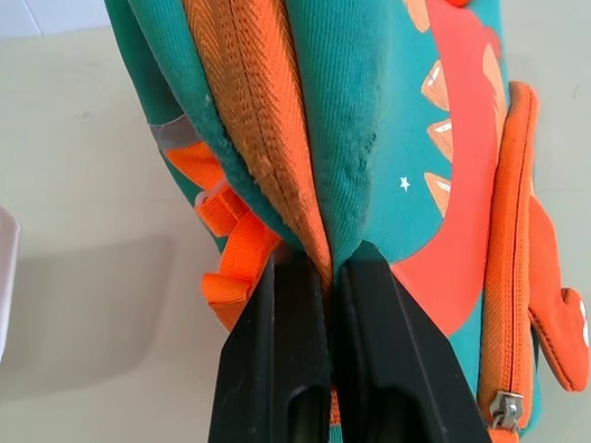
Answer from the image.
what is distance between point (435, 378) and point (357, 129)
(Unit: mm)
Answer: Roughly 38 mm.
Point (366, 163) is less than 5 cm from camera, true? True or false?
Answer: False.
